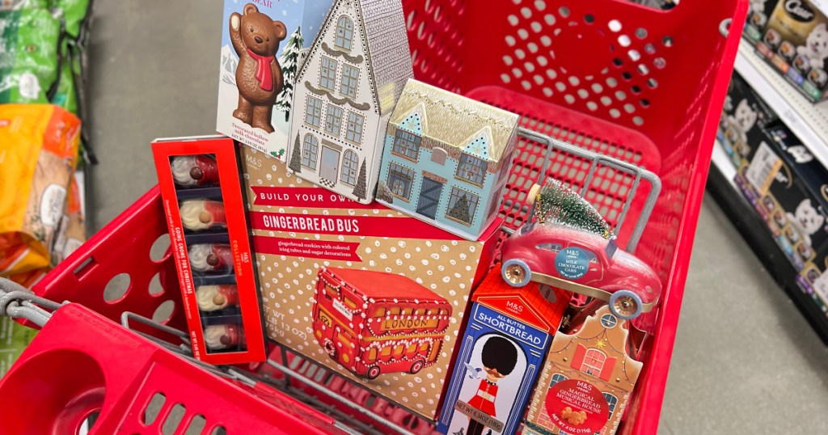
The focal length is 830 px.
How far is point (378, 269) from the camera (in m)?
0.798
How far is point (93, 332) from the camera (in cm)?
66.5
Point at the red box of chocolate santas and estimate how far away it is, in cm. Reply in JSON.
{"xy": [212, 247], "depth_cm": 84.0}
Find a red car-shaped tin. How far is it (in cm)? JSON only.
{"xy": [580, 267], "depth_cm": 71.2}
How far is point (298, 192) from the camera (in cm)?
79.9
